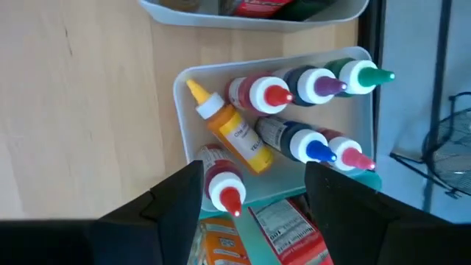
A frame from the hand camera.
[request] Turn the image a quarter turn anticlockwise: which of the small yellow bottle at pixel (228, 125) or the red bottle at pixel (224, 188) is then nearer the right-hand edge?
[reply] The red bottle.
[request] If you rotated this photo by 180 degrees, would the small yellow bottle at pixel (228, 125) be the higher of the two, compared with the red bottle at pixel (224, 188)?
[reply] No.
